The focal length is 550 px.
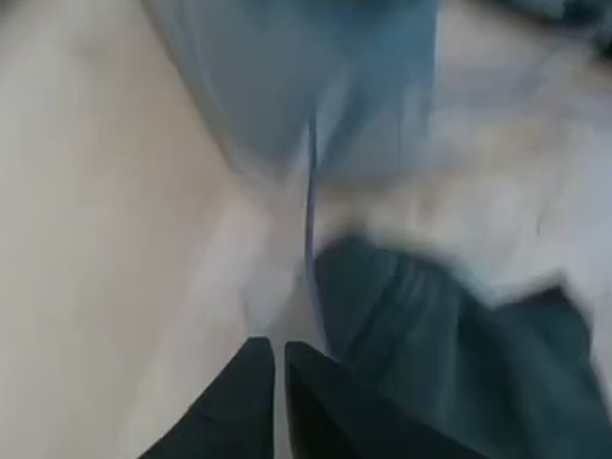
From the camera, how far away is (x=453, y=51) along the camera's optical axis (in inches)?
15.60

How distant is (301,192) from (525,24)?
26.8cm

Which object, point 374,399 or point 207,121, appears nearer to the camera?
point 374,399

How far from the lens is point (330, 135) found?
11.31 inches

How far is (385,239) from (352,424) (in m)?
0.224

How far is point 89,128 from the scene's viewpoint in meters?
0.256

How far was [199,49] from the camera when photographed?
11.33 inches

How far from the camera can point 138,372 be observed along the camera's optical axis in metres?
0.209

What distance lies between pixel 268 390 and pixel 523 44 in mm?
417

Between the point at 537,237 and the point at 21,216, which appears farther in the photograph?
the point at 537,237

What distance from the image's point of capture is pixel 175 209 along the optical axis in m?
0.252

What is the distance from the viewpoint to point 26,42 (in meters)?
0.267

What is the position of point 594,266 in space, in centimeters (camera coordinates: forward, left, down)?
(33.6, -16.2, 2.2)

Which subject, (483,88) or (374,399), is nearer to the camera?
(374,399)

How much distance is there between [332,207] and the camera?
0.943 ft

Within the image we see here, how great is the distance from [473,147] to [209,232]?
182 mm

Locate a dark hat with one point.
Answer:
(453,357)

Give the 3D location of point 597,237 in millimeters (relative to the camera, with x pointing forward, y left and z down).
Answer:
(350, -170, 6)
